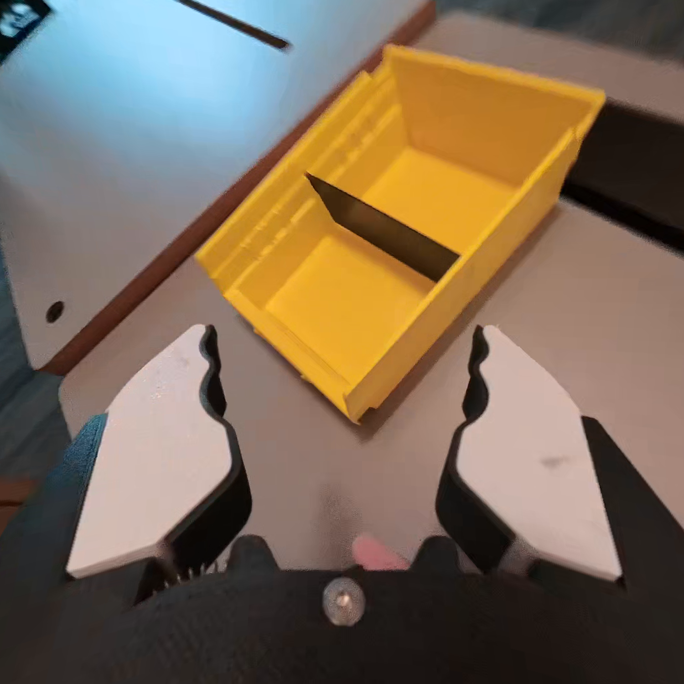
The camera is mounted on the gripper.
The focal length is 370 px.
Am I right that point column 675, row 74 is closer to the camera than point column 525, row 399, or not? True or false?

false

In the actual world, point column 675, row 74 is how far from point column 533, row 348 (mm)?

313 mm

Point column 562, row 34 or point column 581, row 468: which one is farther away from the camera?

point column 562, row 34

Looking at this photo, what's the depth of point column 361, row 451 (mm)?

330 mm

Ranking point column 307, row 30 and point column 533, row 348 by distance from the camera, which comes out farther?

point column 307, row 30

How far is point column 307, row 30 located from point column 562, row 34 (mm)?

1363 mm

